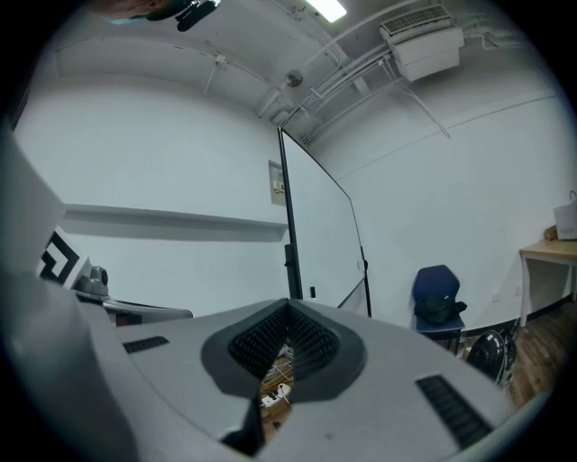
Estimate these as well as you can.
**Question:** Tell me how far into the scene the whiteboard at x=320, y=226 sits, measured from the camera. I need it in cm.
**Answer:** about 62.9 cm

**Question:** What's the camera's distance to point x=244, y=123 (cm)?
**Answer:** about 133.2 cm

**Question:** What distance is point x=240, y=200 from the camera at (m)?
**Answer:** about 1.084 m

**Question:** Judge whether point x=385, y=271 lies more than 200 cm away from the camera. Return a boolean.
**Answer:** false

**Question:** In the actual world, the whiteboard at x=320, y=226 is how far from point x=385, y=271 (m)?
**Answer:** about 1.242 m

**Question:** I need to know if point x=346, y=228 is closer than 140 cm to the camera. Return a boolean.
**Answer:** true

